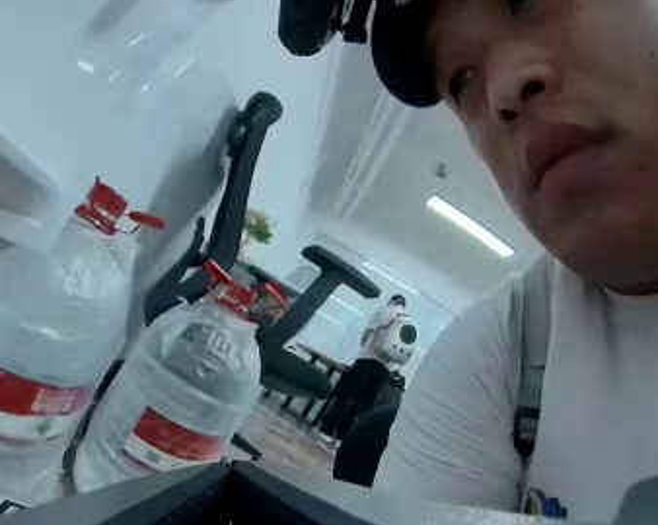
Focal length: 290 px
which one is more distant pixel [199, 113] or pixel [448, 127]
A: pixel [448, 127]
B: pixel [199, 113]

A

When you look at this photo, can you tell me which of the two, pixel [312, 339] or pixel [10, 113], is positioned farther away from the camera that took it?
A: pixel [10, 113]
B: pixel [312, 339]

B

Which one is farther, camera-wise: pixel [158, 76] or pixel [353, 162]?
A: pixel [158, 76]
B: pixel [353, 162]

B

What's the depth of pixel [63, 393] in this frame?
A: 3.1 inches
B: 5.5 inches
C: 9.7 inches
D: 1.8 inches

C

Straight-line distance, pixel [448, 127] to pixel [199, 113]?
A: 73.5 inches
B: 132.5 inches

B

